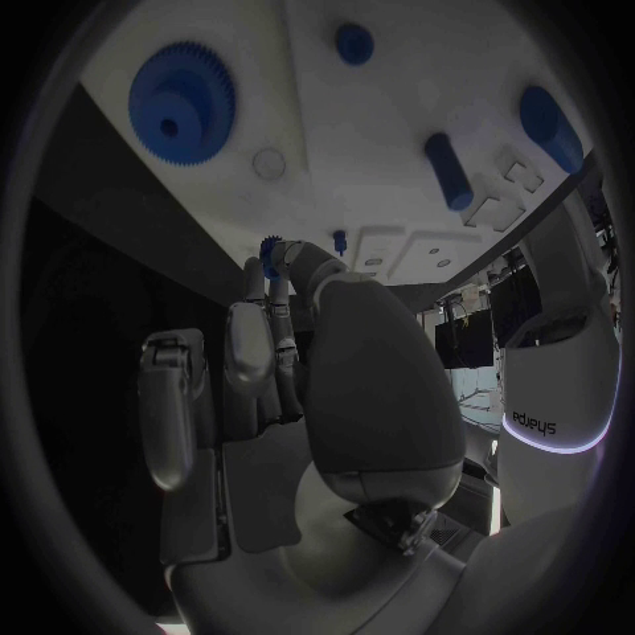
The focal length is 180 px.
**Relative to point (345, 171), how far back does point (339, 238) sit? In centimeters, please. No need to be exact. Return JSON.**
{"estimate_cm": 8}

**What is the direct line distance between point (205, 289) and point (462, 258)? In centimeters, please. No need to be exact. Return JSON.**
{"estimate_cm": 44}

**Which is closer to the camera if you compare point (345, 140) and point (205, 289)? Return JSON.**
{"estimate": "point (345, 140)"}

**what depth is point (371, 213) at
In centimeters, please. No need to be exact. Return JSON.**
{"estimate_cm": 15}

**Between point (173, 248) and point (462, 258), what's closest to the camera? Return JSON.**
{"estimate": "point (173, 248)"}

